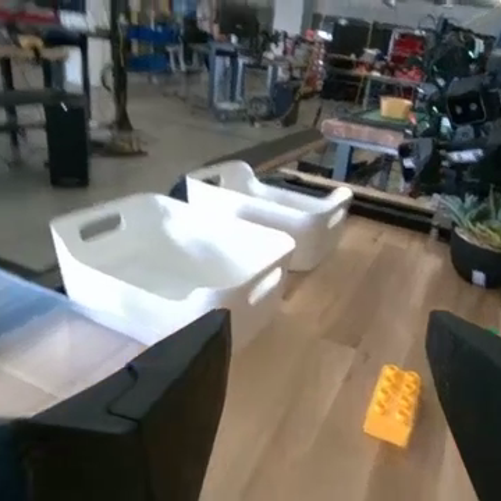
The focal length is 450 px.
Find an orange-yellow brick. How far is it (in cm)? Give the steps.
Position in the image: (387, 426)
Endpoints: (371, 397), (415, 412)
Apparent span = √((415 − 371)² + (412 − 397)²) = 46 px
Real span ≈ 3.3 cm
Distance from the camera = focal length × real span ÷ apparent span = 450 × 3.3 ÷ 46 = 32.3 cm
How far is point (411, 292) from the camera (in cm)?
53.8
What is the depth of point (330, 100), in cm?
444.7
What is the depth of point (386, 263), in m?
0.605
